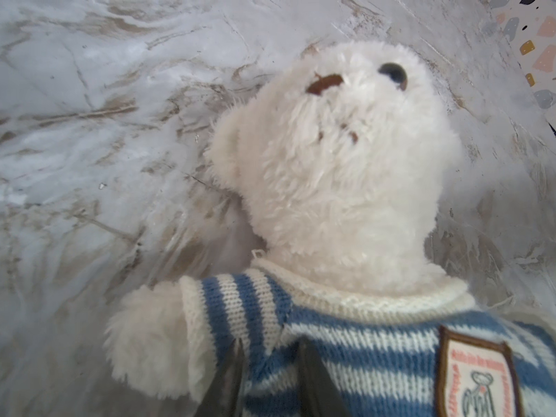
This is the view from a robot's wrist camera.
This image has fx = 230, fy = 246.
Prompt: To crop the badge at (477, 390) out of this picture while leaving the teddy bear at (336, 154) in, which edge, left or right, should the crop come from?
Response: right

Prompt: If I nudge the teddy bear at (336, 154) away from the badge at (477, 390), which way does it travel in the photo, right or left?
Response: left

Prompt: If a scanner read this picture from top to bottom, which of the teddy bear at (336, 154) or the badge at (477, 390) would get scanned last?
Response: the badge

